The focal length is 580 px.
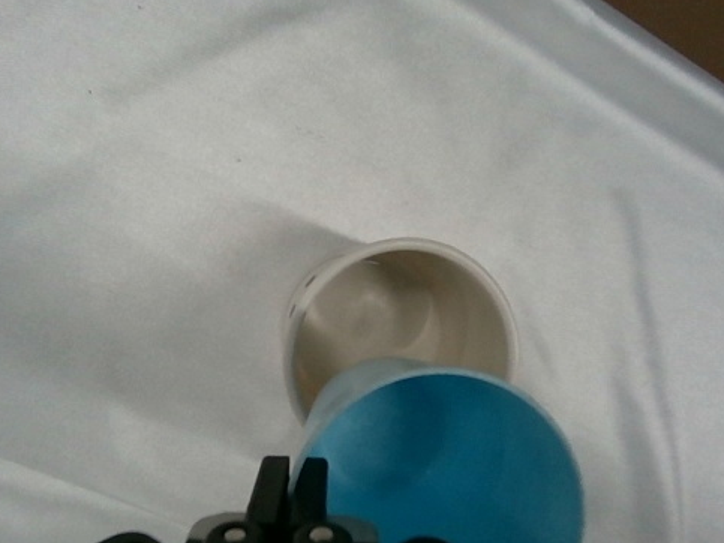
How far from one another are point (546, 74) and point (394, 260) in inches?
5.19

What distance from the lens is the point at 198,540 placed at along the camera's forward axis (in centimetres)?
11.8

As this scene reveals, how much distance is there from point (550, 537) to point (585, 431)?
0.189 metres

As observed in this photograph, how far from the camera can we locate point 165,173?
0.285m

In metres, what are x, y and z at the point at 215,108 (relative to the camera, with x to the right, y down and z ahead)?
(-0.073, -0.081, 0.288)

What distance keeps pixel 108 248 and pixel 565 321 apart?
9.78 inches

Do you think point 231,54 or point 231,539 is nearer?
point 231,539

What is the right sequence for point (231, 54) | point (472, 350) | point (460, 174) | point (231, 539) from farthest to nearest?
point (460, 174) > point (231, 54) > point (472, 350) > point (231, 539)

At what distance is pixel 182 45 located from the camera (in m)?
0.283

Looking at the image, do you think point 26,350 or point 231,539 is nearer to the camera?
point 231,539

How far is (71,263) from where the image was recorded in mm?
278

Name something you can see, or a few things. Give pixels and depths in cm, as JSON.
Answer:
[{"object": "mug", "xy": [451, 263], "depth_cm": 24.4}]

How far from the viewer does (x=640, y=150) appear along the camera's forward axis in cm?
33.5

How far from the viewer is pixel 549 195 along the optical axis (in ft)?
1.070

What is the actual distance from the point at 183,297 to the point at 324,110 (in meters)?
0.119

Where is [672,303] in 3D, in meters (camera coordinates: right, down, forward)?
(0.180, 0.019, 0.345)

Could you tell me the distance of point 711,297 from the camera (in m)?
0.350

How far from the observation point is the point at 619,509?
13.62 inches
